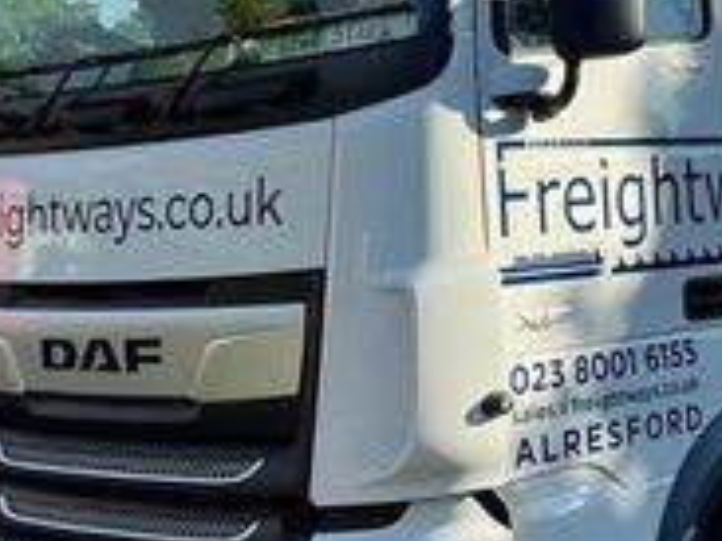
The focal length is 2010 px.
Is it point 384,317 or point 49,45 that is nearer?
point 384,317

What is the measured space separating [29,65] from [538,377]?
155 centimetres

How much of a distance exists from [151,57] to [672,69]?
1.25 m

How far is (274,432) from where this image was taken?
440 cm

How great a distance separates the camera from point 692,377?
4.92 meters

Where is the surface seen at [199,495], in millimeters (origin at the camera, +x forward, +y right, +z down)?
(4567, -351, 494)

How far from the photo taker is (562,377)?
4573 mm

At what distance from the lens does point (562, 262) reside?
15.0 feet

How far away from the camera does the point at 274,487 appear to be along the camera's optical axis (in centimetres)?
440

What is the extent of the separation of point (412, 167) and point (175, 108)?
0.65 meters

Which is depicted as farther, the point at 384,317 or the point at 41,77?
the point at 41,77

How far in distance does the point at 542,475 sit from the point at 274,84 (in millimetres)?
1055

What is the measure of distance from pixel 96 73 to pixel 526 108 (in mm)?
1092

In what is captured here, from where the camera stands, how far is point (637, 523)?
4750mm

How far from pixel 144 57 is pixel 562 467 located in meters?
1.36

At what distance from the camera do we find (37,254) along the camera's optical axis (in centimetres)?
491

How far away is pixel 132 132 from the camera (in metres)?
4.69

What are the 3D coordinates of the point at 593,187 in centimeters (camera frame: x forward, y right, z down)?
(465, 54, -19)

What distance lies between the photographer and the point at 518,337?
4.44 meters

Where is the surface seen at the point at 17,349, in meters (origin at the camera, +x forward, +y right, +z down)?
(4.98, -0.81, 0.18)
